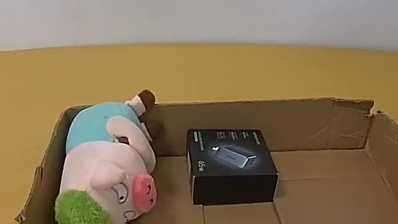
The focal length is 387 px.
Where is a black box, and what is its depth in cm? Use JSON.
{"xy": [231, 165], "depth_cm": 44.6}
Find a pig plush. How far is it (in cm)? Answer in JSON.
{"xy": [106, 175], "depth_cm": 33.4}
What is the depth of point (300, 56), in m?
0.930
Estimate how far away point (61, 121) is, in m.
0.430
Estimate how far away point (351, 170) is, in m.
0.532
